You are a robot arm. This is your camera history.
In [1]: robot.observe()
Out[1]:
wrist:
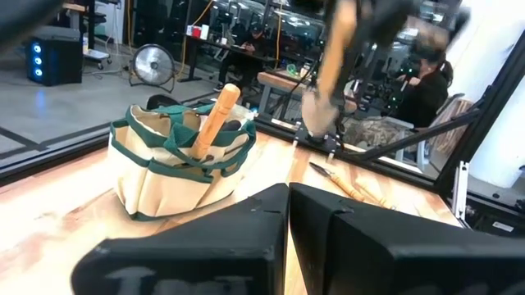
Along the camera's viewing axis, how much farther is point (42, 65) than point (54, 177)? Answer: Close to 2261 millimeters.
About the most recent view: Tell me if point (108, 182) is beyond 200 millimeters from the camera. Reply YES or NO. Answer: YES
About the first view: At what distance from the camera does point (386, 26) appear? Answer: 257 millimeters or so.
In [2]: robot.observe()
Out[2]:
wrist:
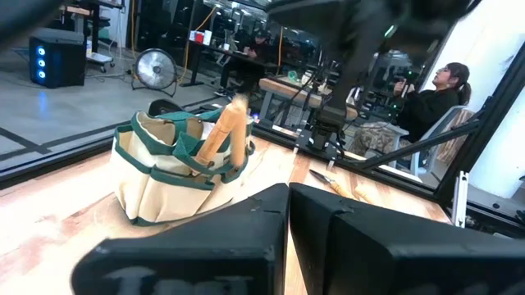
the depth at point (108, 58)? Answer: 3996 millimeters from the camera.
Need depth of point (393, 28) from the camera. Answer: Roughly 299 millimeters.
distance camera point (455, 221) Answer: Depth: 616 millimeters.
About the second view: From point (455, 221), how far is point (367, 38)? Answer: Best guess: 553 millimeters.
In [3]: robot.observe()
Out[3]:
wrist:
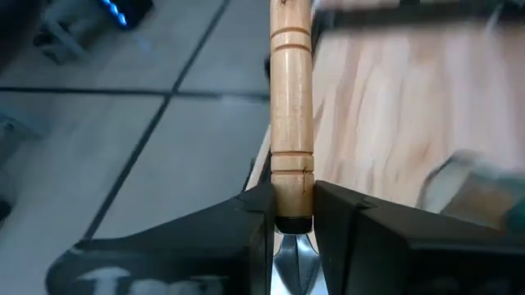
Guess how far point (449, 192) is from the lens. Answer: That's 351 millimeters.
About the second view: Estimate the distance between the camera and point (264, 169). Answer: Its depth is about 616 millimeters.
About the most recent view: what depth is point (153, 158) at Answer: Approximately 1733 millimeters.
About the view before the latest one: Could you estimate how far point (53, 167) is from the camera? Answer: Depth: 399 millimeters.
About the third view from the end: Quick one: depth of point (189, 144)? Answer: Its depth is about 302 millimeters.
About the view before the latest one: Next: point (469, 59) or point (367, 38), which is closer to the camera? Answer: It's point (367, 38).
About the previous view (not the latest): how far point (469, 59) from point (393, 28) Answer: The distance is about 4831 millimeters.
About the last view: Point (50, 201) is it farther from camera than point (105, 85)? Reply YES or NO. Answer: NO
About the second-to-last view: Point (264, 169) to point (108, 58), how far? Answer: Looks like 4374 millimeters.
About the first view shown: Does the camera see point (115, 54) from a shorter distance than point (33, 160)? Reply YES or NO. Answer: NO
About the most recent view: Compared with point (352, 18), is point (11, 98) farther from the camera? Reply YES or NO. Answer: YES
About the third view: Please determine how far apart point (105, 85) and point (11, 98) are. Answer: ~1295 millimeters
